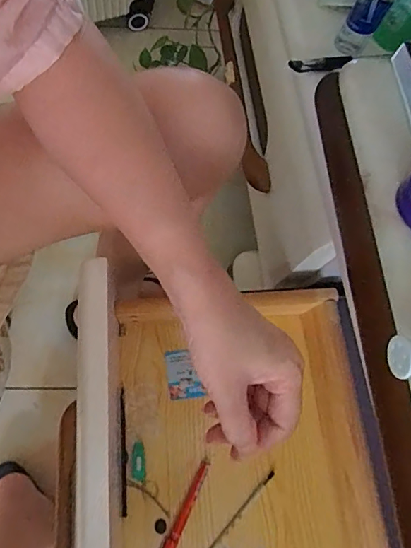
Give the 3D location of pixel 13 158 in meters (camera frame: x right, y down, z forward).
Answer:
(-0.164, -0.098, 0.339)

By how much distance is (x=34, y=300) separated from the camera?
2.434 ft

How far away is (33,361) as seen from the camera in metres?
0.70

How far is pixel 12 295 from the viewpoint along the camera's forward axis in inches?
18.23

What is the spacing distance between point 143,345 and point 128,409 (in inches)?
2.81

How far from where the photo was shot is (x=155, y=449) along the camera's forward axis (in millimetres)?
501

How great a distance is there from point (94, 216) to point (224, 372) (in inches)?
7.22

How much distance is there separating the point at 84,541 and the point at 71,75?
34.8 cm

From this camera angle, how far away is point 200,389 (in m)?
0.52

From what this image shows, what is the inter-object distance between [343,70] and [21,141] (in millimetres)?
294

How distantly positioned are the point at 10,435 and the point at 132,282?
0.35m

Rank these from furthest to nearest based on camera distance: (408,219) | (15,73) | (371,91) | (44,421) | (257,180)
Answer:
(44,421) > (257,180) > (371,91) > (408,219) > (15,73)

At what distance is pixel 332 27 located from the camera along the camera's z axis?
0.45m

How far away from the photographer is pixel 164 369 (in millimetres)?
527

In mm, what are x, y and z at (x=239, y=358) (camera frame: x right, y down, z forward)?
(20, 53, 292)

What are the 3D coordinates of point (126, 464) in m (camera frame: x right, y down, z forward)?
(-0.088, 0.203, 0.491)

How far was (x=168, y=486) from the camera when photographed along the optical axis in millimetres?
492

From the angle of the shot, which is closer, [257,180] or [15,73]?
[15,73]

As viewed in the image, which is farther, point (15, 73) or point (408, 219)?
point (408, 219)

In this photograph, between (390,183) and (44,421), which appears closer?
(390,183)

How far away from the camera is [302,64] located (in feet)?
1.40

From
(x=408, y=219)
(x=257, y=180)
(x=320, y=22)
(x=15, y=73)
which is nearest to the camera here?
(x=15, y=73)

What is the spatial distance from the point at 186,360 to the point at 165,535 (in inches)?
6.72
